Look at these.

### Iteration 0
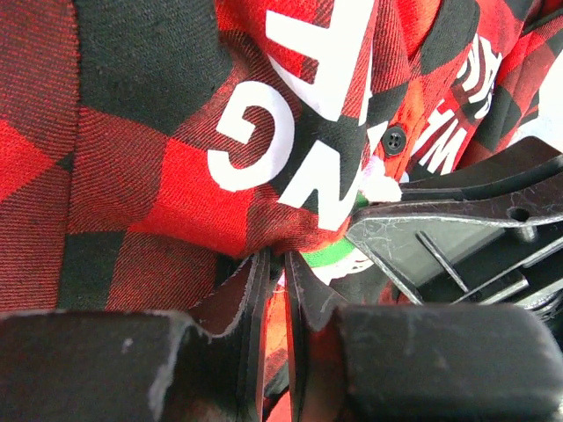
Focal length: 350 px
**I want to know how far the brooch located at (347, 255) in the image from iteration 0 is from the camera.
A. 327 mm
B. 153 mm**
B.


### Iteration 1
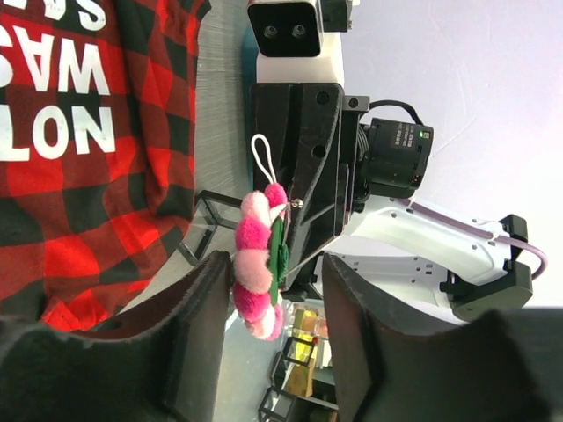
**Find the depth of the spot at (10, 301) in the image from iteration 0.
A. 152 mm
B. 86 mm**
B.

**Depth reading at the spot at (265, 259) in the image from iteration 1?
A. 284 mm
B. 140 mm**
B.

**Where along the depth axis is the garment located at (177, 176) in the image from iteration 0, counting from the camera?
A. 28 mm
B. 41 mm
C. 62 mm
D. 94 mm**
D.

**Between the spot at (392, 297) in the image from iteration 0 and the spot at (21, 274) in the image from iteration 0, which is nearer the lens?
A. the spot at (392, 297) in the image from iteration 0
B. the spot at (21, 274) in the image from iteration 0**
B.

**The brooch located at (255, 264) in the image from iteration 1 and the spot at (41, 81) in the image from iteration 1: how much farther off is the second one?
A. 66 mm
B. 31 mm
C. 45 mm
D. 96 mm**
D.

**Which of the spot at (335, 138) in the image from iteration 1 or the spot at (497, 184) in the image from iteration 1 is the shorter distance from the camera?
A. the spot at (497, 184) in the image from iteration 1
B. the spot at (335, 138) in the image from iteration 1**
B.

